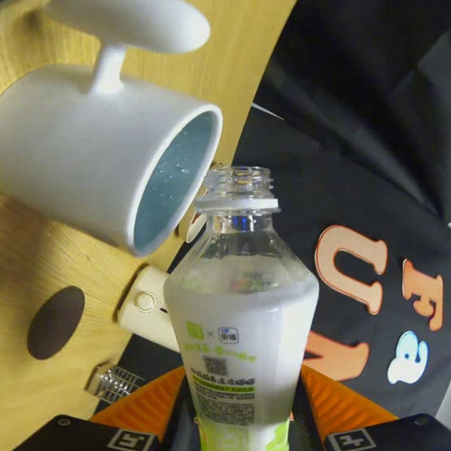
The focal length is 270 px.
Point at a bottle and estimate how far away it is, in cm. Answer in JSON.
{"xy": [240, 285], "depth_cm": 8.4}
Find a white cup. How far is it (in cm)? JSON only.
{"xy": [99, 141], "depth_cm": 6.0}
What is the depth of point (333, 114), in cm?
88.9
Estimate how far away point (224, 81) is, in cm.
27.9
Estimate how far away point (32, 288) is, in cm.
14.0
